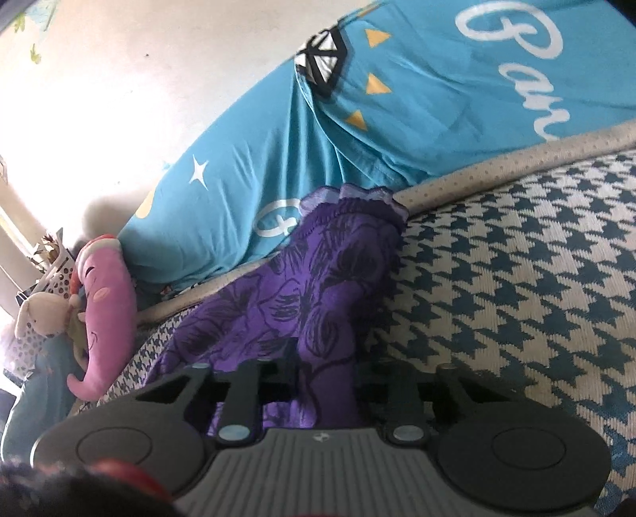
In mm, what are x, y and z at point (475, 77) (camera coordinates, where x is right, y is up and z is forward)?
(118, 150, 165)

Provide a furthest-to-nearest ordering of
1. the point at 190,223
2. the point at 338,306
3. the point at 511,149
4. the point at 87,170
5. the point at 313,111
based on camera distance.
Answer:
the point at 87,170 > the point at 190,223 > the point at 313,111 > the point at 511,149 > the point at 338,306

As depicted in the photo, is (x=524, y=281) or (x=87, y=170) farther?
(x=87, y=170)

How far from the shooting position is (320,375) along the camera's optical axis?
10.3 centimetres

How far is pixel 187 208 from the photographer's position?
0.373 m

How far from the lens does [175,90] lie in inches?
13.42

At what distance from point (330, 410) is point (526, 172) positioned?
0.207 meters

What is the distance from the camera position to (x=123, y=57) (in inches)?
11.74

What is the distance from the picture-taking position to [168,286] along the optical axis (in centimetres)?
50.6

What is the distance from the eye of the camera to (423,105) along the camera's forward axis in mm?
197

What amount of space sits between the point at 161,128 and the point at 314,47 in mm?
318

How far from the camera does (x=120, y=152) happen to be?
17.75 inches

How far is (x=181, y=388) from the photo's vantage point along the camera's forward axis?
0.255 feet

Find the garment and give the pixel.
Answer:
(310, 286)

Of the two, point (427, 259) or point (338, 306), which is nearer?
point (338, 306)

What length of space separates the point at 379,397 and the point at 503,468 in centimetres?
5.2

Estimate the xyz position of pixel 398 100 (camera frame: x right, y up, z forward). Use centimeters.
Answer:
(6.3, 14.1, 20.3)

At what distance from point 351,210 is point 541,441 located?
6.12 inches
